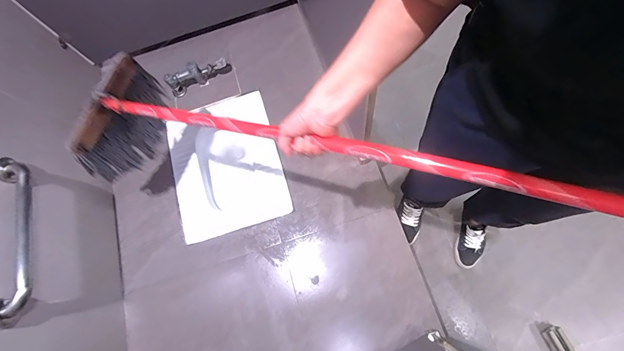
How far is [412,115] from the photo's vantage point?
1287 mm

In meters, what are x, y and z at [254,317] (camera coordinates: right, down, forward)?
(-0.195, 0.477, 1.039)

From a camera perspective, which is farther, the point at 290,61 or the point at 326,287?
the point at 290,61

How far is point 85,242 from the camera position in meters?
1.04

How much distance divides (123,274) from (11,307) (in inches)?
16.67

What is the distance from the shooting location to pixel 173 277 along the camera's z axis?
3.628 feet

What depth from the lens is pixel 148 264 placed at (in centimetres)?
112.7

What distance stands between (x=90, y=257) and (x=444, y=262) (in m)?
1.24

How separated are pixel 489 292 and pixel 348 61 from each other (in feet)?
3.41

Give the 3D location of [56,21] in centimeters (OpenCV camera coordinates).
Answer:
(-91.9, -55.3, 111.2)

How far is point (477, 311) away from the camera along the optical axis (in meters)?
1.08

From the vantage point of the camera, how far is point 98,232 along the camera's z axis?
1.09 metres

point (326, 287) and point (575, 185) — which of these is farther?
point (326, 287)

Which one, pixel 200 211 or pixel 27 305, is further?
pixel 200 211

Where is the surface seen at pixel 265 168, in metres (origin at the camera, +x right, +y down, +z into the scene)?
(-0.180, -0.027, 1.185)

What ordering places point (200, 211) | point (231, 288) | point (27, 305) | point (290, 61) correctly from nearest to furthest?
point (27, 305) → point (231, 288) → point (200, 211) → point (290, 61)

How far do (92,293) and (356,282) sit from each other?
85.8cm

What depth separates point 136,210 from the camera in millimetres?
1172

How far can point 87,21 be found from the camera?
117.6 cm

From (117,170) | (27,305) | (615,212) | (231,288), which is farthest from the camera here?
(231,288)

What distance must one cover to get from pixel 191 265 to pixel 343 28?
3.804 feet

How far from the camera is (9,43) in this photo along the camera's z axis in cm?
105.9

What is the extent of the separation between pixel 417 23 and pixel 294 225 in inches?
32.74
